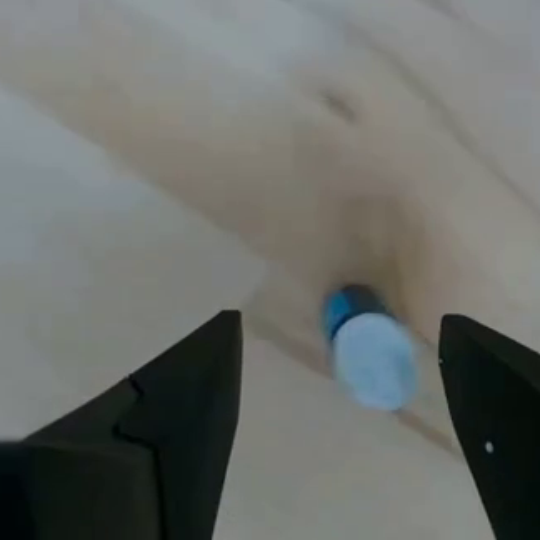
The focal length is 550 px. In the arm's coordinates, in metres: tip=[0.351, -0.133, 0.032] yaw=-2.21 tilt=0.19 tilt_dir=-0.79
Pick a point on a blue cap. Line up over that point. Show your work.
Blue cap: at (370, 354)
Where the gripper would land: (330, 294)
Error right in the picture ≈ 0.008 m
Error up in the picture ≈ -0.010 m
Picture right, in the arm's axes = (cos(yaw), sin(yaw)) = (cos(-2.21), sin(-2.21)) = (-0.597, -0.803)
Picture up, in the arm's axes = (-sin(yaw), cos(yaw)) = (0.803, -0.597)
Move = error right · picture right + error up · picture up = 0.008 · (-0.597, -0.803) + (-0.010) · (0.803, -0.597) = (-0.013, 0.000) m
New position = tip + move = (0.351, -0.133) + (-0.013, 0.000) = (0.338, -0.133) m
Length of the move = √((-0.013)² + 0.000²) = 0.013 m
Lined up before the move (within 0.02 m)? 0.013 < 0.02, so yes
